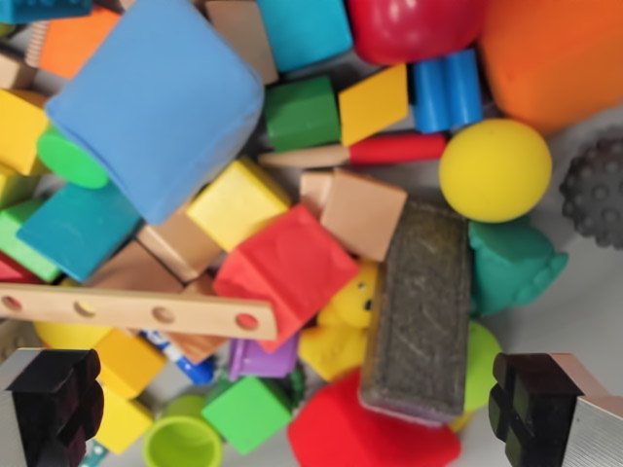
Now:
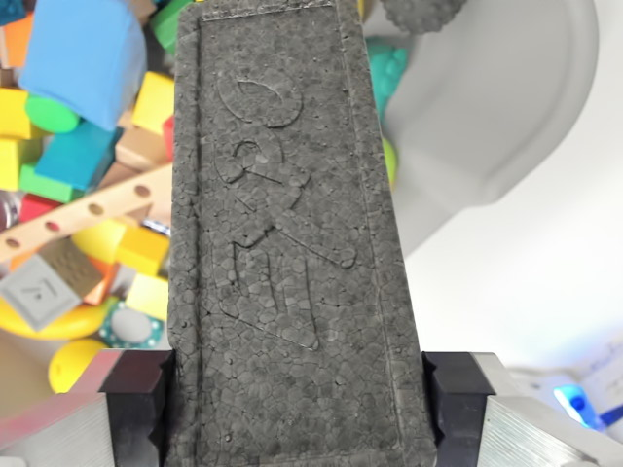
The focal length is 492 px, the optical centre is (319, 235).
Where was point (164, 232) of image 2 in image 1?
[162, 347]
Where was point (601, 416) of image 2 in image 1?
out of view
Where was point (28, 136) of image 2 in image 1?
[26, 172]
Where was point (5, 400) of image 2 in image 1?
out of view
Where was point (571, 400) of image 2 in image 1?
out of view
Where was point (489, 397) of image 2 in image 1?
on the gripper
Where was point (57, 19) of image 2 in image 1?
[145, 59]
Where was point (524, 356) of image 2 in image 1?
out of view
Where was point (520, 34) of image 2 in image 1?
out of view
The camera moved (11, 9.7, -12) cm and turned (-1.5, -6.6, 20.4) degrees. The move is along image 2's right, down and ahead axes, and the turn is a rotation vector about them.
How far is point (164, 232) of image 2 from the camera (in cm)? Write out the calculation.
In image 1: (162, 347)
Lens distortion: small
With the camera's turn undone = (162, 347) rotated by (1.5, 6.6, -20.4) degrees = (267, 368)
Shift in y = 368 - 232 = 136 px
Pixels from centre = 368 - 235 = 133 px
Depth = (focal length · move down - pixels from centre · move ahead) / shift = (492 · 9.7 - 133 · (-12)) / 136 = (4772.4 - (-1596)) / 136 = 6368.4 / 136 = 46.8 cm
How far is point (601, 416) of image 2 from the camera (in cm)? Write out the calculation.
In image 1: out of view, so can't triangulate
Depth by eye ≈ 53.8 cm
